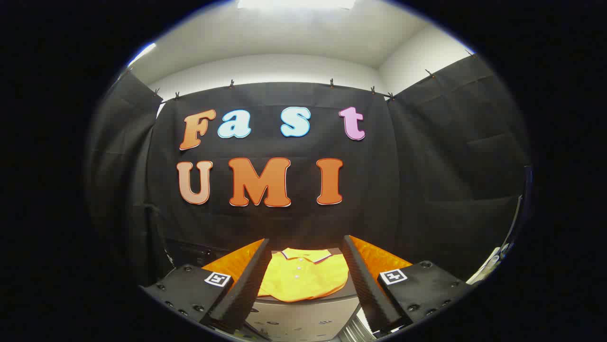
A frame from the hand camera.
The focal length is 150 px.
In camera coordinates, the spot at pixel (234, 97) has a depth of 840 millimeters.
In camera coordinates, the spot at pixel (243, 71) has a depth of 1120 millimeters.
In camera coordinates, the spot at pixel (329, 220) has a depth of 860 millimeters.
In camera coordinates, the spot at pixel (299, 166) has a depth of 861 millimeters.
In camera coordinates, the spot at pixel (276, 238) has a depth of 792 millimeters.
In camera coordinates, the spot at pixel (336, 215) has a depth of 871 millimeters.
